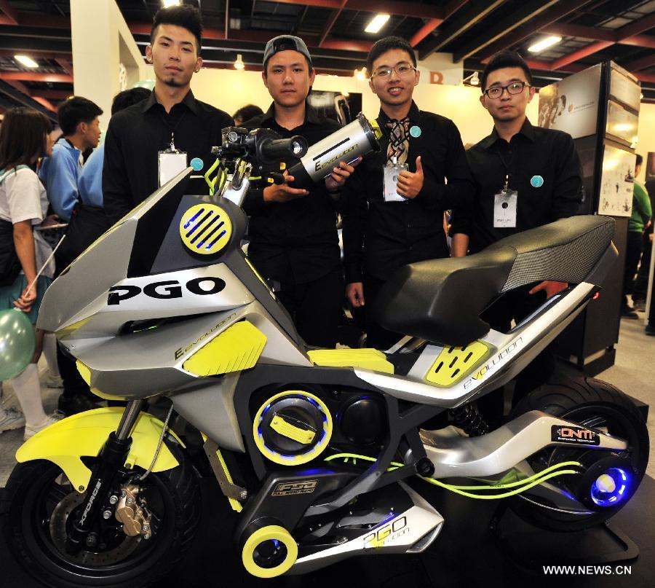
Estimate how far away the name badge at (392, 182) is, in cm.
199.2
